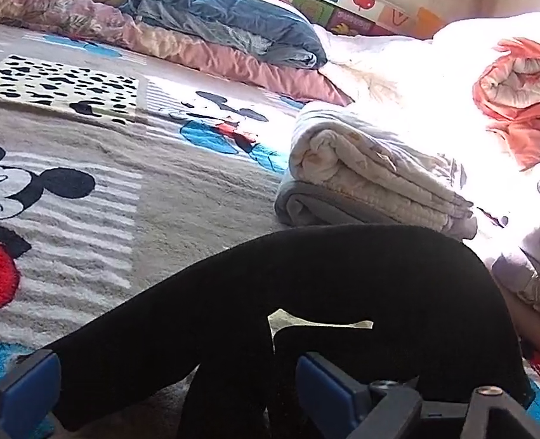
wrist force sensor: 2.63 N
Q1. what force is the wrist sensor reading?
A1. The wrist force sensor reads 2.63 N.

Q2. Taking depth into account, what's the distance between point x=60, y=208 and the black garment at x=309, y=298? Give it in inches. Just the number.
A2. 10.7

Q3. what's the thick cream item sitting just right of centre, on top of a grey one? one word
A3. blanket

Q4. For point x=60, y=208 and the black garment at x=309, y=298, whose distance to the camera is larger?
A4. point x=60, y=208

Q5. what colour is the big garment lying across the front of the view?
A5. The garment is black.

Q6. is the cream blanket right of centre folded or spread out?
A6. folded and stacked

